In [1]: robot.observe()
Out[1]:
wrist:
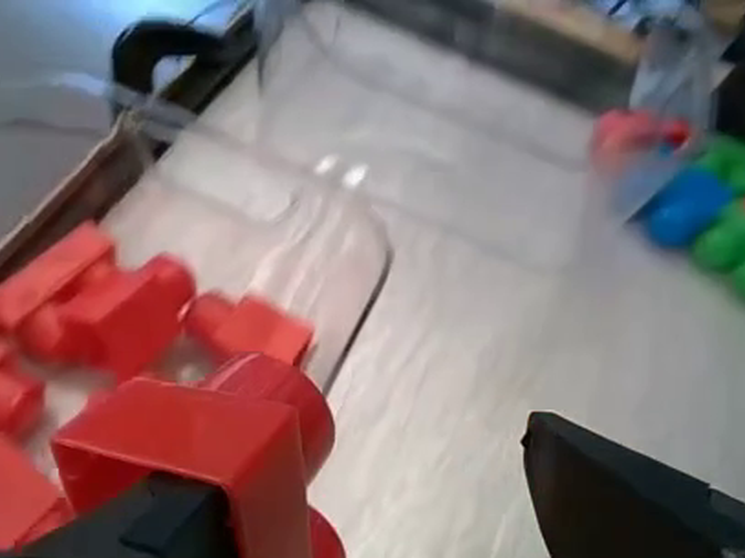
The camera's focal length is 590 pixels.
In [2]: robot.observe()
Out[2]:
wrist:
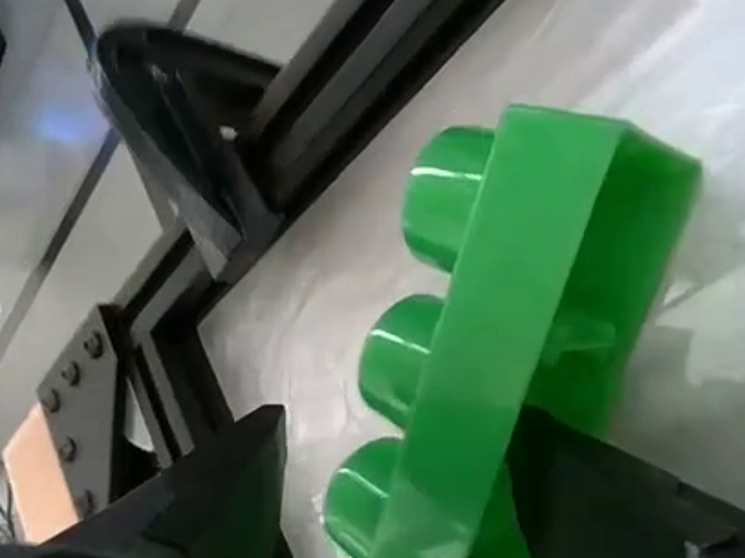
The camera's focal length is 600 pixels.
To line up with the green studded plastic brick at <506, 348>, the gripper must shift right.
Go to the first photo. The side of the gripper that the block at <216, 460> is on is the left.
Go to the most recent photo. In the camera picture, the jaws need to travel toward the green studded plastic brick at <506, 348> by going up.
